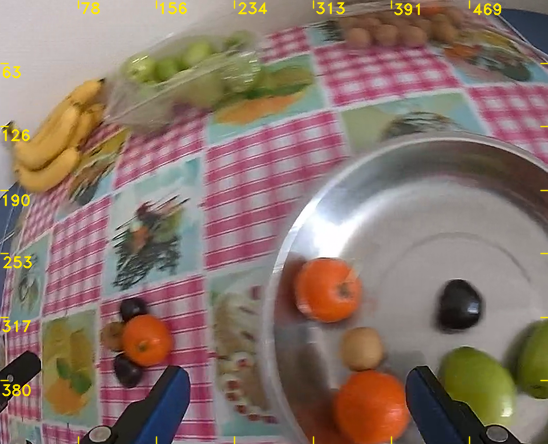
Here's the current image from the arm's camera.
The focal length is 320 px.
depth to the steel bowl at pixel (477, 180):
18.5 centimeters
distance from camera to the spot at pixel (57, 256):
32.8 centimeters
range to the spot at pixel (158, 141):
33.6 centimeters
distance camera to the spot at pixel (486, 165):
17.7 centimeters
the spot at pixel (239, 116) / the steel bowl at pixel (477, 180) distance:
22.1 centimeters
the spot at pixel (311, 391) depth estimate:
15.8 centimeters
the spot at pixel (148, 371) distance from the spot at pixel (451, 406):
22.0 centimeters
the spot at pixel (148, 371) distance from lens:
21.5 centimeters
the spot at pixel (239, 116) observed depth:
30.3 centimeters
